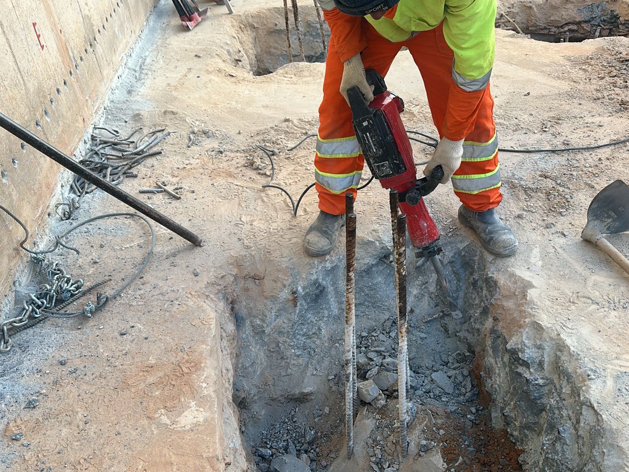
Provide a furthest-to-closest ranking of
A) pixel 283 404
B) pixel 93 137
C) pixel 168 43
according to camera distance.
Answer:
pixel 168 43 > pixel 93 137 > pixel 283 404

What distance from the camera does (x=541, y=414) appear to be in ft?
8.13

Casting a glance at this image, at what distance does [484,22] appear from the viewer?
201 cm

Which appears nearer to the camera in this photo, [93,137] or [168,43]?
[93,137]

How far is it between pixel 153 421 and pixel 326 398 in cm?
129

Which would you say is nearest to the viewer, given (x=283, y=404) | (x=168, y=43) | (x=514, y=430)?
(x=514, y=430)

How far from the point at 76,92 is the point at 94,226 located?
1.38 metres

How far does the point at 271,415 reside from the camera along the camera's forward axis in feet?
10.3

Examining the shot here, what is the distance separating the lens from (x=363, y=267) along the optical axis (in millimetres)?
3183

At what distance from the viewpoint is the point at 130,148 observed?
410cm

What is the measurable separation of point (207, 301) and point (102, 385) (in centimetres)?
66

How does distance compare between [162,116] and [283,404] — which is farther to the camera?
[162,116]

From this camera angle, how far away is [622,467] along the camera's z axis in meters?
1.97

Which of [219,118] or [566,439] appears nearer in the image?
[566,439]

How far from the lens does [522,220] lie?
3.16 metres

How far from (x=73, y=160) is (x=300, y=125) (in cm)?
223

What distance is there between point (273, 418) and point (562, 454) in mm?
1652

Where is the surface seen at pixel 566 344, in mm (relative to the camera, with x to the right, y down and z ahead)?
(1225, 529, 2381)

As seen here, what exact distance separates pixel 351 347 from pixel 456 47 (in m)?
1.45

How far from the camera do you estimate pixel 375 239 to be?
3175mm

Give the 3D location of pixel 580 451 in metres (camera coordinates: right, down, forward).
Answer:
(1.20, 0.97, 2.20)

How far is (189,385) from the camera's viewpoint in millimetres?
2303

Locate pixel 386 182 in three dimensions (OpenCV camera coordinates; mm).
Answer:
(367, -272, 2540)
